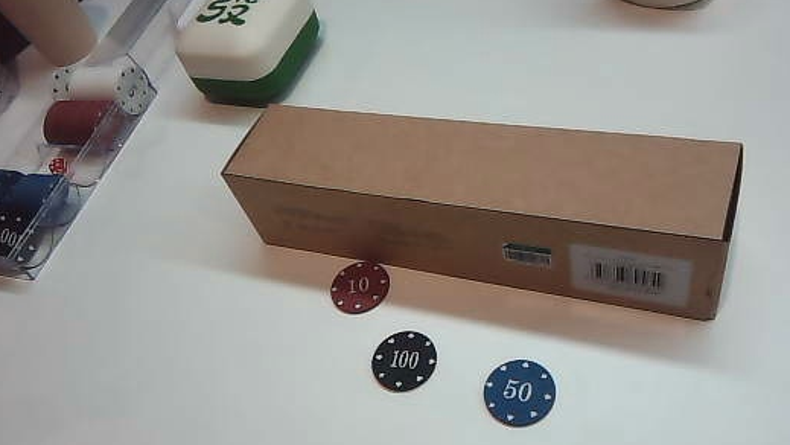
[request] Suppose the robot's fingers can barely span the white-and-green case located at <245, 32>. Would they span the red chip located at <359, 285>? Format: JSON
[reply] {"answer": "yes"}
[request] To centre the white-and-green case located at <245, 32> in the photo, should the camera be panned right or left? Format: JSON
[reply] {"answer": "left"}
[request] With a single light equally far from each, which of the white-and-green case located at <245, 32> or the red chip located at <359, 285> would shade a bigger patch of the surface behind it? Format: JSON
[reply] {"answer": "the white-and-green case"}
